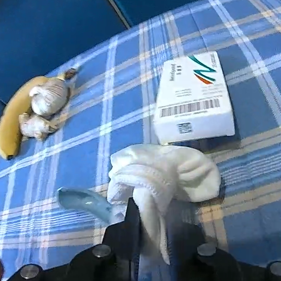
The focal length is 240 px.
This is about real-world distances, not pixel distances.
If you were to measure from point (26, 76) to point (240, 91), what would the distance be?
1.727 ft

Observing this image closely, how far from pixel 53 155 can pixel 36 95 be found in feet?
0.303

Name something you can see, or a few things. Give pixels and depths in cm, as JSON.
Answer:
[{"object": "white rag", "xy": [166, 175], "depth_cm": 12.3}]

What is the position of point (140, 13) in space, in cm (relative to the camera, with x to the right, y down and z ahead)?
(-0.5, -31.1, 52.0)

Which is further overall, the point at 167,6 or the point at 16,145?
the point at 167,6

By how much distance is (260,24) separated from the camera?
20.5 cm

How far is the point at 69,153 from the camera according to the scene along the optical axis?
0.240 m

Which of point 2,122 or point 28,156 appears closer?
point 28,156

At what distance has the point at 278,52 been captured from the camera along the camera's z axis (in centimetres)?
17.5

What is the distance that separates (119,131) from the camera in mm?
219

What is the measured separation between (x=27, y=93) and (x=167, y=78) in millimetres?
244

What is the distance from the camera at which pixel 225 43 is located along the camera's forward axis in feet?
0.695

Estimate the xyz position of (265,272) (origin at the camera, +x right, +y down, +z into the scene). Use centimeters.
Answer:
(4.3, 4.6, 6.4)

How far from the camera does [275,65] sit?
170 millimetres

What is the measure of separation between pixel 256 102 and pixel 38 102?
251 millimetres

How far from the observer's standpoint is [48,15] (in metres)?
0.451

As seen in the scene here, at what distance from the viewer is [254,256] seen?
11.2 cm

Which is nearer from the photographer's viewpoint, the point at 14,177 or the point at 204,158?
the point at 204,158
